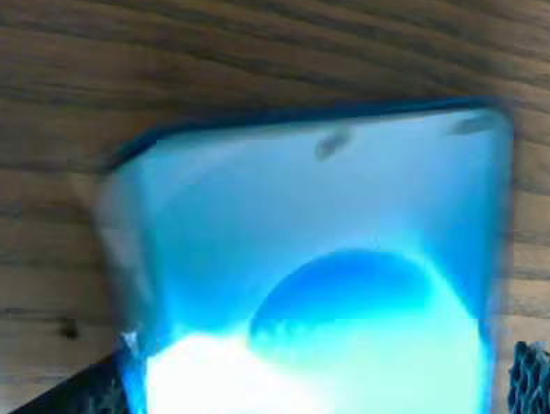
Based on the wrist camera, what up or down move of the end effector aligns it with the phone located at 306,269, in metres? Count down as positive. -0.021
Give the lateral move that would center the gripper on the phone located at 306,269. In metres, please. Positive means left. 0.006
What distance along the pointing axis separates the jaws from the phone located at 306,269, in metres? 0.007
